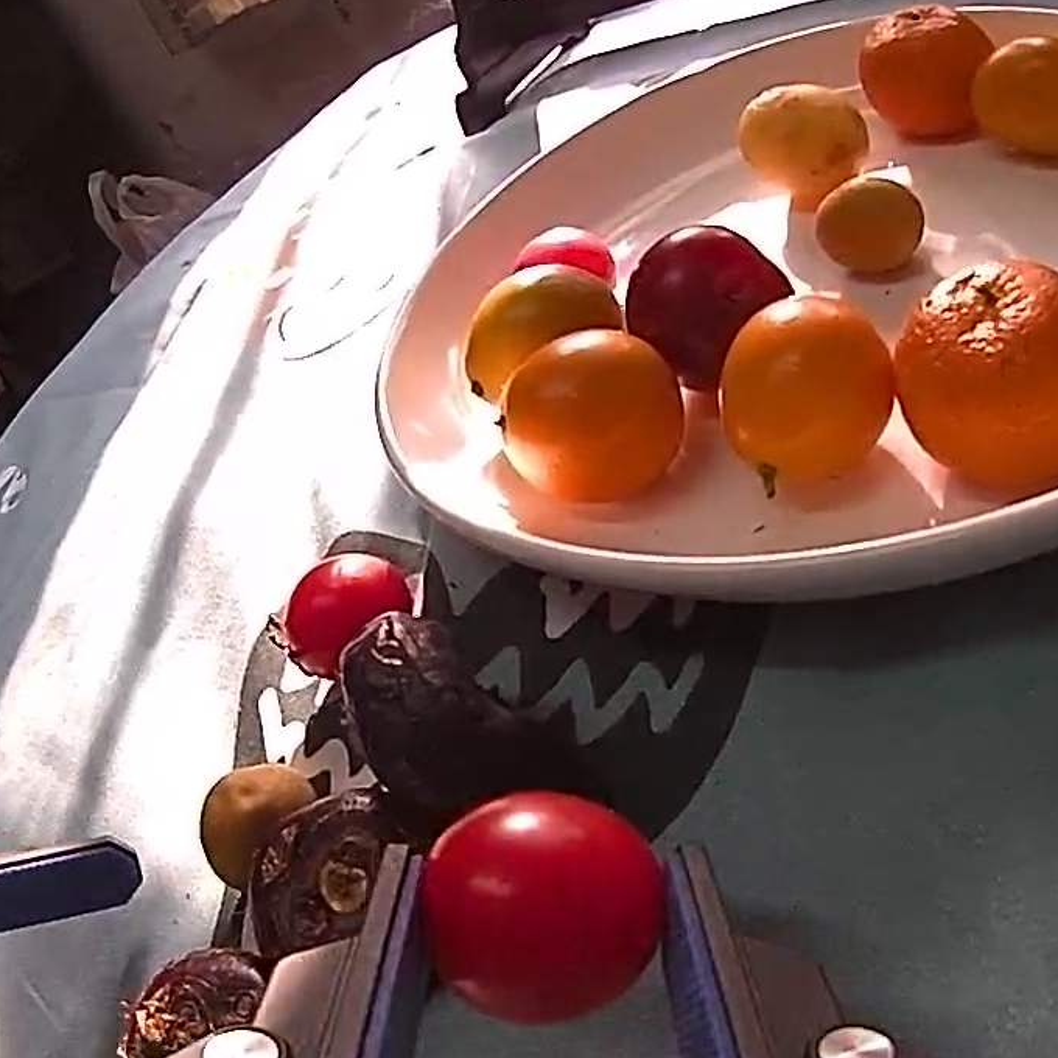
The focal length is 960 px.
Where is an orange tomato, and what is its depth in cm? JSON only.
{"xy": [595, 406], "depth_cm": 19.2}
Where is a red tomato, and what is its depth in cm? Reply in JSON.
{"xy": [543, 898], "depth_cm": 11.0}
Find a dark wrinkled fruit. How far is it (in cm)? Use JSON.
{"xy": [196, 996], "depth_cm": 16.7}
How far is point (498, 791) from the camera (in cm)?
16.4
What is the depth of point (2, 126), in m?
1.321
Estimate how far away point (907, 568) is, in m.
0.139
